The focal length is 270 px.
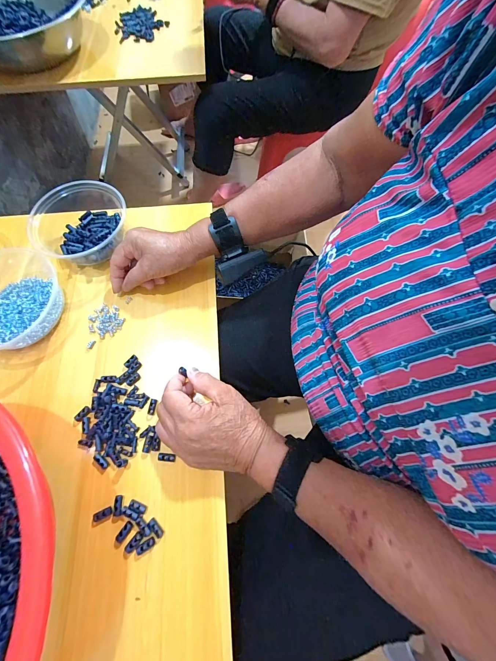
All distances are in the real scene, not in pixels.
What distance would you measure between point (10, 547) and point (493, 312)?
1.435 feet

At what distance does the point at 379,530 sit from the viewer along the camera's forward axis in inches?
9.25

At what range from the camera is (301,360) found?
336 mm

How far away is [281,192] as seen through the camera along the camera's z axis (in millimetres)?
312

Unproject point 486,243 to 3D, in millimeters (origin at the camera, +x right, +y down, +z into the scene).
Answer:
(127, -49, 155)

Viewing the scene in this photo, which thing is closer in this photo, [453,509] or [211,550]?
[453,509]

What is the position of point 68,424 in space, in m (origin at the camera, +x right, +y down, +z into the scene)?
(-0.219, 0.109, 0.329)

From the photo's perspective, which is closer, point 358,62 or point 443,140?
point 443,140

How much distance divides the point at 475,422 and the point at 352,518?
0.13m

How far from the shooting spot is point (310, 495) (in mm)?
266

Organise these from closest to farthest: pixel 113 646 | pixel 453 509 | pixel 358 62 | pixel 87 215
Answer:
pixel 453 509
pixel 113 646
pixel 87 215
pixel 358 62

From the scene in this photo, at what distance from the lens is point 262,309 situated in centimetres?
39.3

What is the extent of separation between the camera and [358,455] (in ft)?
0.97

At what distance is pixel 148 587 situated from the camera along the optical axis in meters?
0.30

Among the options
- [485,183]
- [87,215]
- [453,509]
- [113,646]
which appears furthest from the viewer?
[87,215]

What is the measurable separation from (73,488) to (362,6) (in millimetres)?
968

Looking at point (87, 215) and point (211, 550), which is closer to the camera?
point (211, 550)

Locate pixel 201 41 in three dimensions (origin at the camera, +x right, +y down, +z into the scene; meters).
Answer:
(-0.119, -0.739, 0.606)

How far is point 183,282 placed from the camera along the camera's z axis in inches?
15.30

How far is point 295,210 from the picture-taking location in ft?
1.06

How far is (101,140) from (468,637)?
168.4cm

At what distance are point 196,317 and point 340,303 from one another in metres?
0.21

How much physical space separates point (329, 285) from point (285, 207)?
0.14 meters
